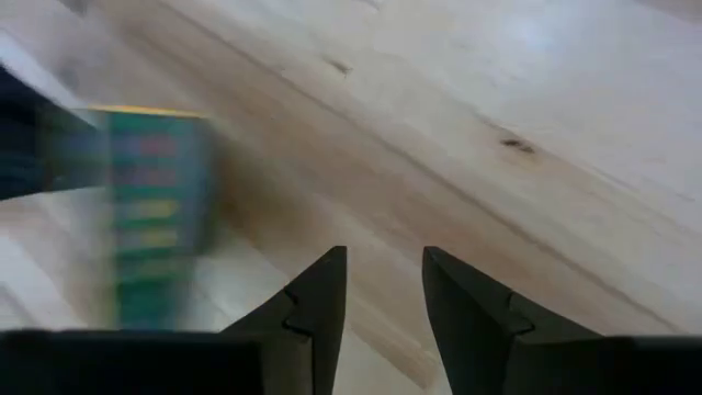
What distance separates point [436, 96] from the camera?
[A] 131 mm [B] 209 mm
A
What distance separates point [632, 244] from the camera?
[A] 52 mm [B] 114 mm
B
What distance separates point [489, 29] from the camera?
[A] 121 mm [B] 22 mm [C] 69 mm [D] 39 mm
A
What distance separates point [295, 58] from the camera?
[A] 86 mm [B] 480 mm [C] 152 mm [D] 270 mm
C
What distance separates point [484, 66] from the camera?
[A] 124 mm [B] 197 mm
A
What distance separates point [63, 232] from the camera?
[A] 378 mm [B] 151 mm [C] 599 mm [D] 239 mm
D
